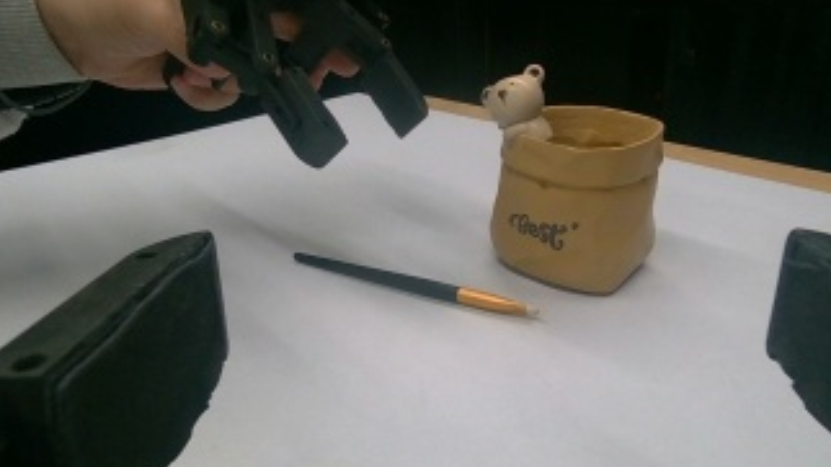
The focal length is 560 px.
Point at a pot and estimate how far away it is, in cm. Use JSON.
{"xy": [574, 202], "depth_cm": 25.9}
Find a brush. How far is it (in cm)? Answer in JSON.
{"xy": [414, 282], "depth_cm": 28.8}
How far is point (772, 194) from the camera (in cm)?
37.7
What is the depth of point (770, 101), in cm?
187.9
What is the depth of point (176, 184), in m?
0.463
